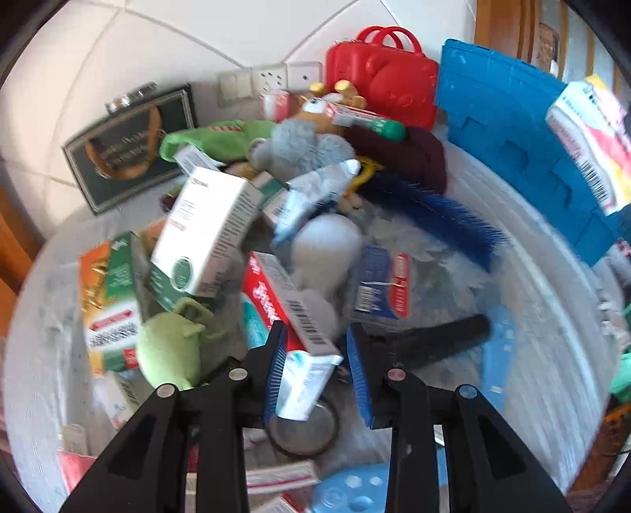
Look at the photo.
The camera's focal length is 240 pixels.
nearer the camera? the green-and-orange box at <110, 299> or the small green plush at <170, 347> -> The small green plush
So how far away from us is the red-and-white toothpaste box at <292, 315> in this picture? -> 13.2 cm
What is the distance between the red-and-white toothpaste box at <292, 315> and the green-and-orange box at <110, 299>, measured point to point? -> 19.8 cm
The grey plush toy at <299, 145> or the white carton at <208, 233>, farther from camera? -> The grey plush toy
